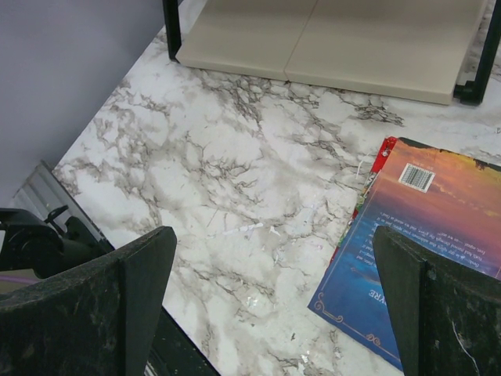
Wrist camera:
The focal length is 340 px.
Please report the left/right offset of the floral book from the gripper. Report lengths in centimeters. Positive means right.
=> +17.6
